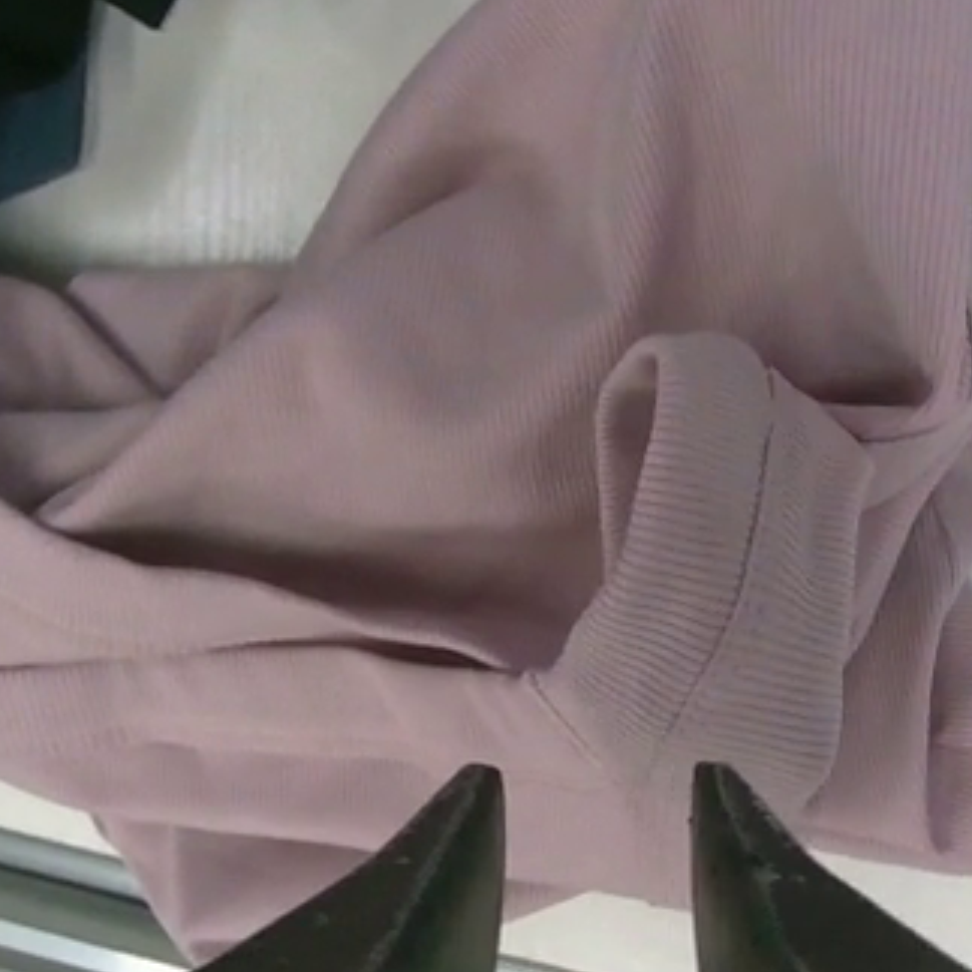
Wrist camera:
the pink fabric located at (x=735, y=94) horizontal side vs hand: right
